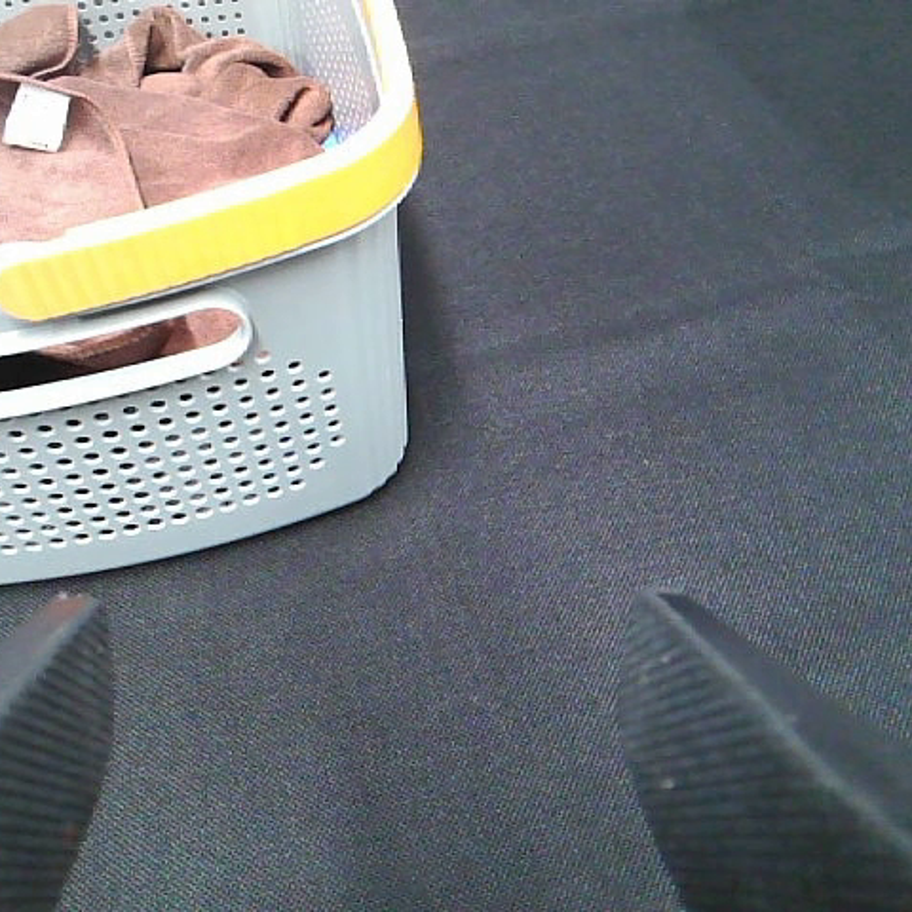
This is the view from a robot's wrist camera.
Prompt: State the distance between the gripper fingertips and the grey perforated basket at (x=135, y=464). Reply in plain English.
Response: Distance from the fingertips to the grey perforated basket: 25.7 cm.

